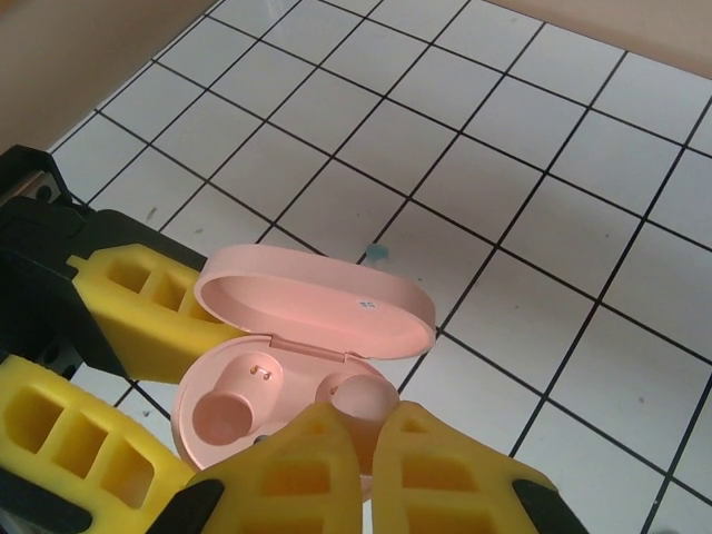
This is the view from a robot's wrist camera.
(1) Can you see whether the point at [407, 348] or the pink earbud seen at [367, 403] is farther from the camera? Reply in plain English.
Solution: The point at [407, 348] is deeper.
(2) Range to the point at [297, 363]? Reply in plain English.
Solution: That's 11.7 centimeters.
(3) Which one is deeper in the image, the point at [56, 144] or the point at [629, 298]? Reply in plain English.
Solution: My answer is the point at [56, 144].
(4) Need depth of the point at [468, 452] from the camera. Reply in plain English.
Solution: The depth is 7.0 centimeters.
(5) What's the range from the camera to the point at [246, 368]? Reply in plain English.
Solution: 11.7 centimeters from the camera.
